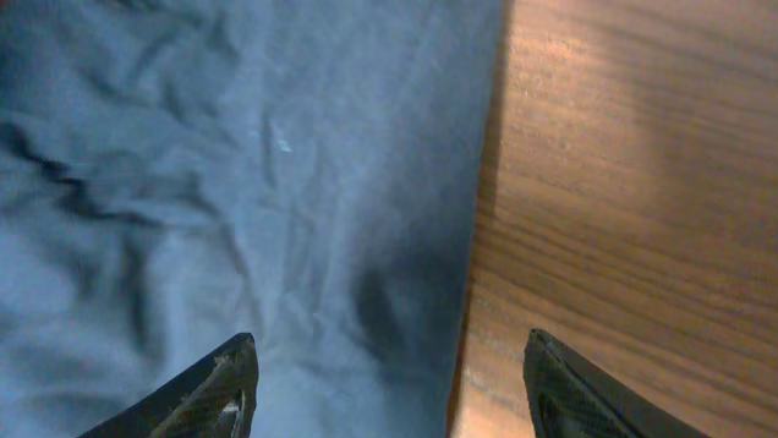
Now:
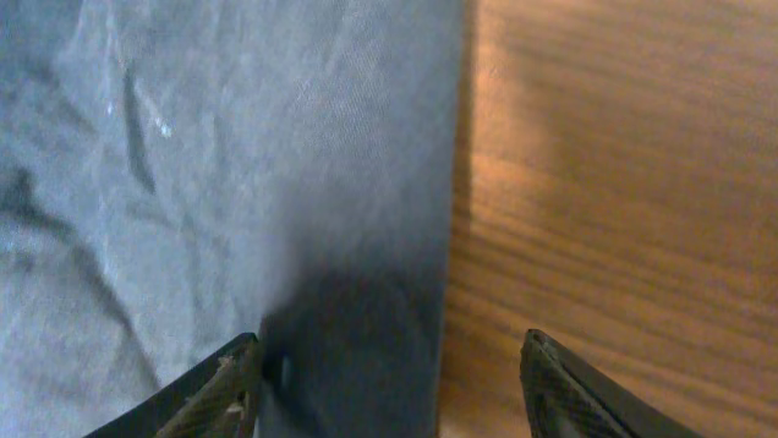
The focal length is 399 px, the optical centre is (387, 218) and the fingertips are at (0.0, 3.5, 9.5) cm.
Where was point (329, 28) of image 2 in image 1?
[398, 83]
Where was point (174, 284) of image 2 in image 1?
[277, 251]
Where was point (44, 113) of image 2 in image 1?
[210, 135]
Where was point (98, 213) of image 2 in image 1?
[239, 202]
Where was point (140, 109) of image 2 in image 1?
[271, 134]
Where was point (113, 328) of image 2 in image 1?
[239, 279]
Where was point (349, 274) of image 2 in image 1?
[399, 249]
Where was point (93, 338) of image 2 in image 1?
[227, 284]
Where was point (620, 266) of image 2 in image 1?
[610, 260]
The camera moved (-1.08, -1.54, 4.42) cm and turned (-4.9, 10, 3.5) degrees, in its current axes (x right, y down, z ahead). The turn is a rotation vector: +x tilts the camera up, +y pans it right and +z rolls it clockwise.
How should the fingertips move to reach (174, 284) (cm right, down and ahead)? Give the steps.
Match in image 1: (277, 251)
Lens distortion: small
Corrected for the turn = (277, 251) rotated by (4.9, -10, -3.5) degrees = (199, 227)
Disparity in y = 227 - 284 = -57 px
Pixels from centre = 227 - 218 = 9 px
Depth = (focal length · move down - pixels from centre · move ahead) / disparity = (399 · (-1.54) - 9 · 4.42) / (-57) = (-614.46 - 39.78) / (-57) = -654.24 / (-57) = 11.5 cm
Right of the camera = (x - centre x) · depth / focal length = (174 - 387) · 11.5 / 399 = -6.1 cm
Down from the camera = (y - centre y) · depth / focal length = (284 - 218) · 11.5 / 399 = 1.9 cm
Offset = (right, down, depth) - fingertips = (-6.1, 1.9, 11.5) - (0.0, 3.5, 9.5) = (-6.1, -1.6, 2.0) cm
Would closing now pinch that exact spot? no
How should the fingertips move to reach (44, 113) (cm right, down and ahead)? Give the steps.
Match in image 1: (210, 135)
Lens distortion: small
Corrected for the turn = (210, 135) rotated by (4.9, -10, -3.5) degrees = (107, 103)
Disparity in x = 107 - 44 = 63 px
Pixels from centre = 107 - 387 = -280 px
Depth = (focal length · move right - pixels from centre · move ahead) / disparity = (399 · (-1.08) - (-280) · 4.42) / 63 = (-430.92 - (-1237.6)) / 63 = 806.68 / 63 = 12.8 cm
Right of the camera ≈ -11.2 cm
Down from the camera ≈ -3.4 cm
Offset = (right, down, depth) - fingertips = (-11.2, -3.4, 12.8) - (0.0, 3.5, 9.5) = (-11.2, -6.9, 3.3) cm
Would closing now pinch that exact spot? no
